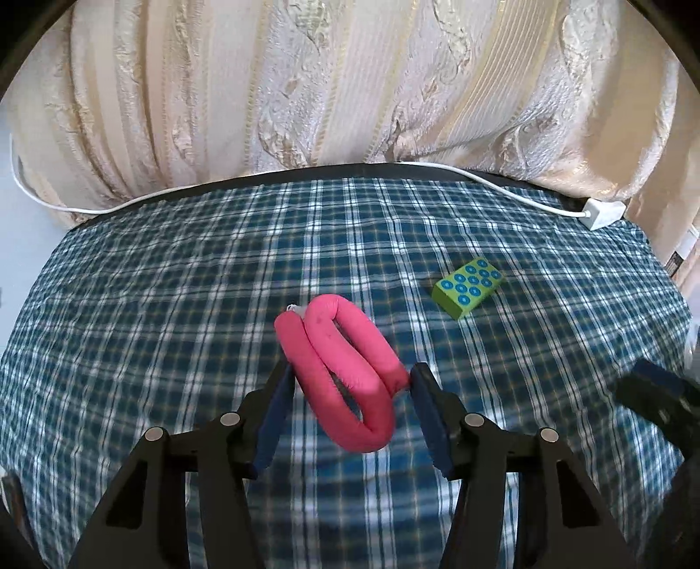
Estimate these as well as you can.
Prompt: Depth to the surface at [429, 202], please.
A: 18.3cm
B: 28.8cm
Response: B

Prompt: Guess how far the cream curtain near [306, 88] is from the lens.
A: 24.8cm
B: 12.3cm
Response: A

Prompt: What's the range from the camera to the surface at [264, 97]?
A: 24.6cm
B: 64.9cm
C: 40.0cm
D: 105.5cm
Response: A

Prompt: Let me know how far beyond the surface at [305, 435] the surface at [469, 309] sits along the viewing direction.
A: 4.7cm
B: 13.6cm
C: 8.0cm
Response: A

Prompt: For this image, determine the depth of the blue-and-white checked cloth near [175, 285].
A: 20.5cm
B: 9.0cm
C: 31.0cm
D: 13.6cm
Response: A

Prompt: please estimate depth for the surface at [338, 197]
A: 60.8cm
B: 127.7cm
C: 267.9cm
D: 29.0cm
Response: D

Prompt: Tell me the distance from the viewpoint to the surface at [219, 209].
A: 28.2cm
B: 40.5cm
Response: A

